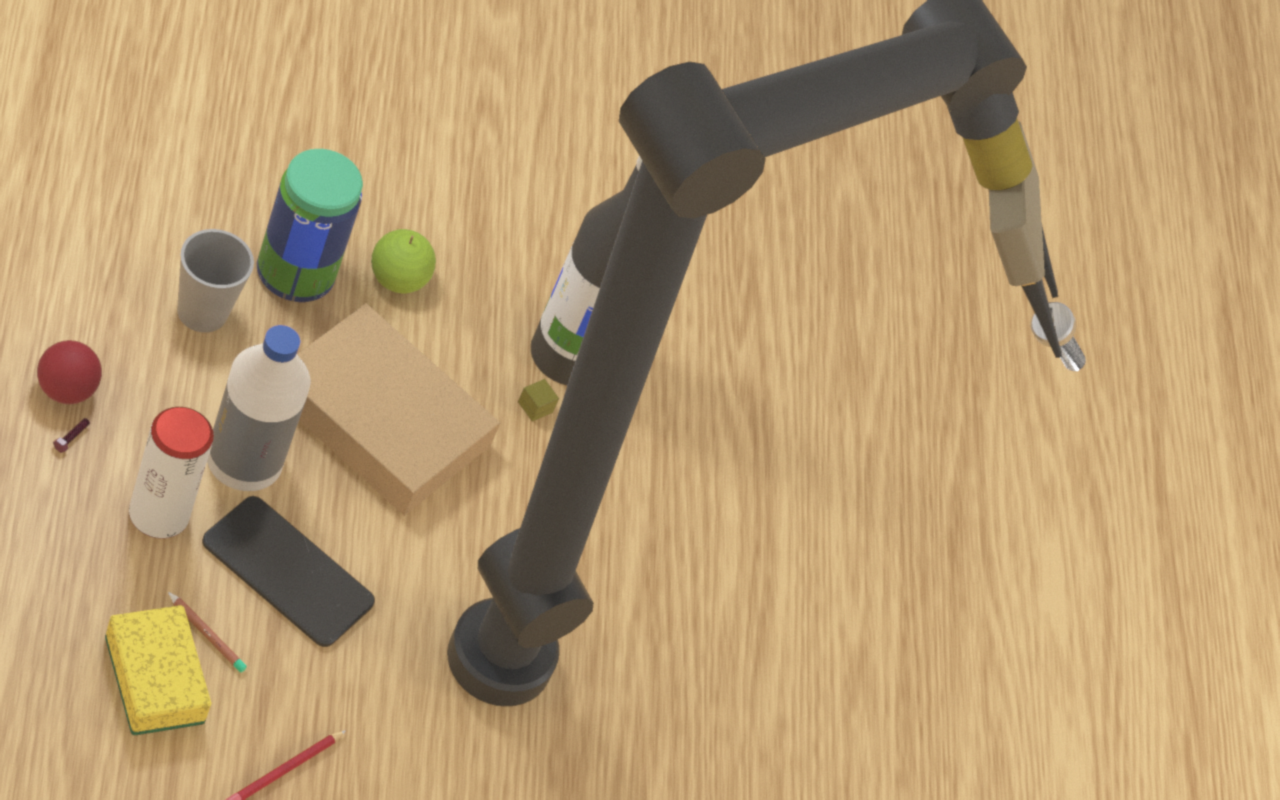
- Euclidean the phone at (288, 571)–the can at (171, 472): 0.16 metres
- distance camera to the bottle at (259, 412): 2.58 metres
- camera depth of the can at (171, 472): 2.54 metres
